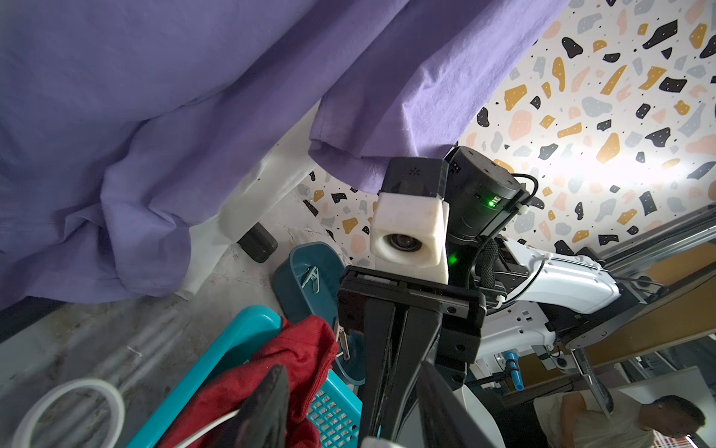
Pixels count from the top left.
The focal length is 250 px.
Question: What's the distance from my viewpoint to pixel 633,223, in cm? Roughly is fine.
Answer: 63 centimetres

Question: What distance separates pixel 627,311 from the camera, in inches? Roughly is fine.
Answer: 13 inches

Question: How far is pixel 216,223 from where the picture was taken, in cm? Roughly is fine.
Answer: 36 centimetres

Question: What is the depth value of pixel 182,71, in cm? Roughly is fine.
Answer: 19 centimetres

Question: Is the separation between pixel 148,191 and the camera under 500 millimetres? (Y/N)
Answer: Y

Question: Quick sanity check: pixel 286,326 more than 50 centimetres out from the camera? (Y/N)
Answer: N

